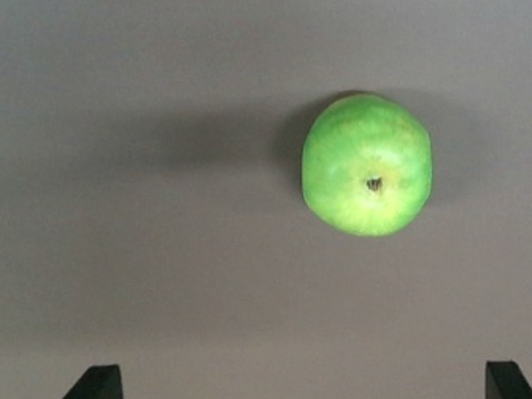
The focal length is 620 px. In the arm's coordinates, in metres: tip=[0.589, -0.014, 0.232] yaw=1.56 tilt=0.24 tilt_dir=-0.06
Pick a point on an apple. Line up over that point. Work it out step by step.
Apple: at (367, 156)
Going straight down, the gripper lands at: (324, 143)
Gap right in the image ≈ 0.023 m
Gap up in the image ≈ -0.006 m
Image right, in the arm's axes = (cos(yaw), sin(yaw)) = (cos(1.56), sin(1.56)) = (0.011, 1.000)
Image up, in the arm's axes = (-sin(yaw), cos(yaw)) = (-1.000, 0.011)
Move = gap right × image right + gap up × image up = 0.023 × (0.011, 1.000) + (-0.006) × (-1.000, 0.011) = (0.006, 0.023) m
Goal = tip + move = (0.589, -0.014) + (0.006, 0.023) = (0.595, 0.009) m
Length of the move = √(0.006² + 0.023²) = 0.024 m
Lined up before the move (within 0.02 m)? 0.024 ≥ 0.02, so no
